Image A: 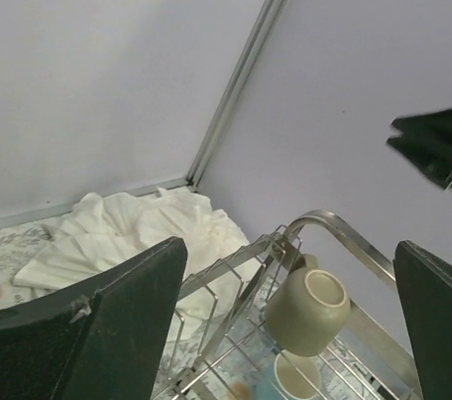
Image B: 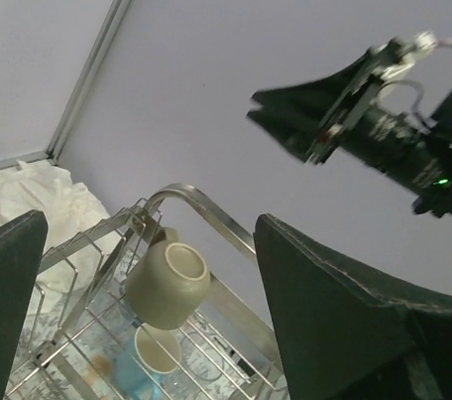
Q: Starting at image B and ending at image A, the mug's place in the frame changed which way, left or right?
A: Right
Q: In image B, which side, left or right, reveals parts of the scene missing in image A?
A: Right
